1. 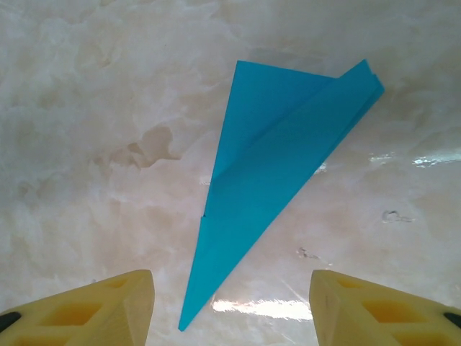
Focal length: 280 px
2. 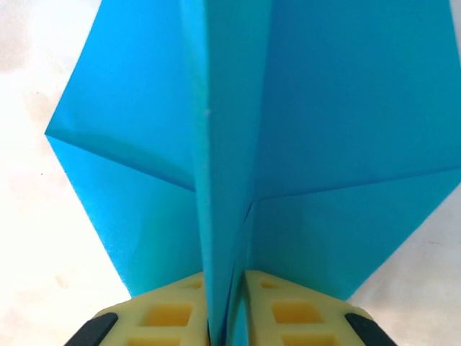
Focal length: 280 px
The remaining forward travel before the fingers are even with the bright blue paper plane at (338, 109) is 11 millimeters.
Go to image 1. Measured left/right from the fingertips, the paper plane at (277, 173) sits 29 millimeters to the right.
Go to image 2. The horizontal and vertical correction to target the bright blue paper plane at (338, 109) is 30 millimeters to the right and 55 millimeters up.
